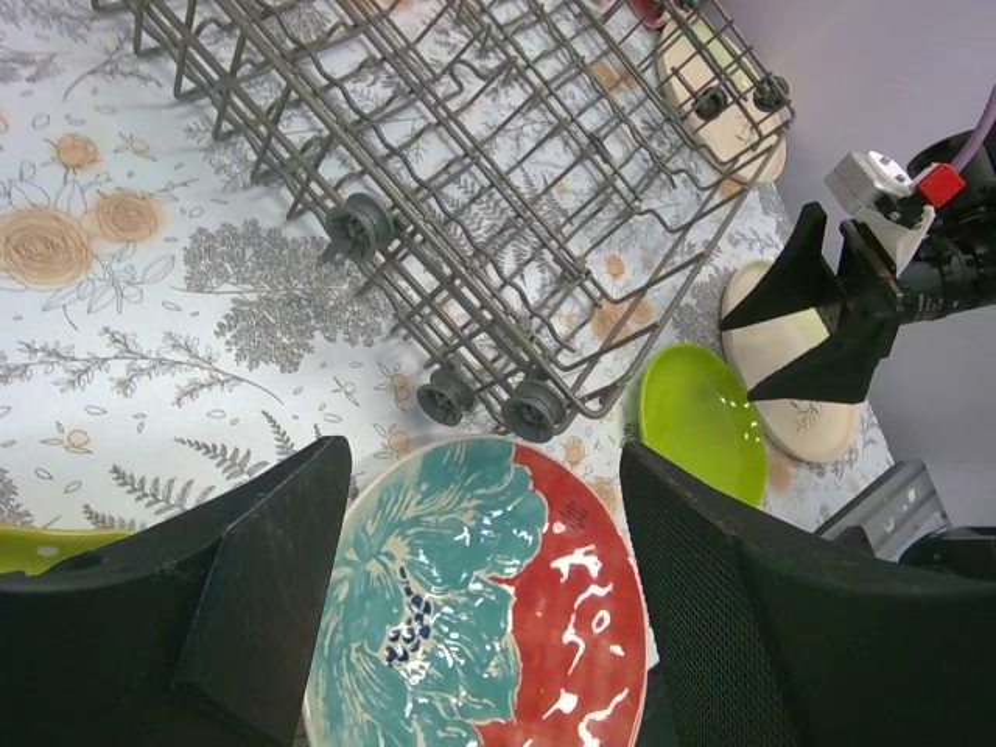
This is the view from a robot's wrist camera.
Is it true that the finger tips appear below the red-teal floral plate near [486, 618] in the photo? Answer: No.
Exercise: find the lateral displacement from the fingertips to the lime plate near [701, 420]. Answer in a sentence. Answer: The lateral shift required before the jaws line up with the lime plate near [701, 420] is 7.1 inches to the right.
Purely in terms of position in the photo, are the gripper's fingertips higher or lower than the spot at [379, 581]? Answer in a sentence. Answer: In the photo, the gripper's fingertips appear higher than the spot at [379, 581].
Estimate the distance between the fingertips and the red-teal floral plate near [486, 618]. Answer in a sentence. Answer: The gap from the gripper tips to the red-teal floral plate near [486, 618] is around 8.7 inches.
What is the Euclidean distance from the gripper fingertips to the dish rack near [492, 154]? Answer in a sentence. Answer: The dish rack is located 14.5 inches from the end effector's fingertips.
